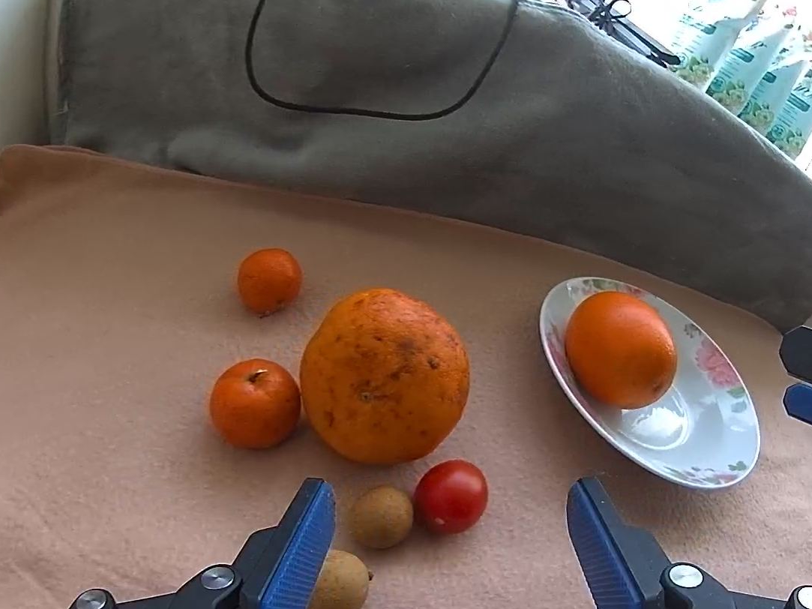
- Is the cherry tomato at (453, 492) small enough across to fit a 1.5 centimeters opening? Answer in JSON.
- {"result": false}
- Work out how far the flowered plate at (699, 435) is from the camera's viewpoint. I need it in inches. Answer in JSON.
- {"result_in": 11.2}
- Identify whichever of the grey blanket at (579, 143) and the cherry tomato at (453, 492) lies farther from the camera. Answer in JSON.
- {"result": "grey blanket"}
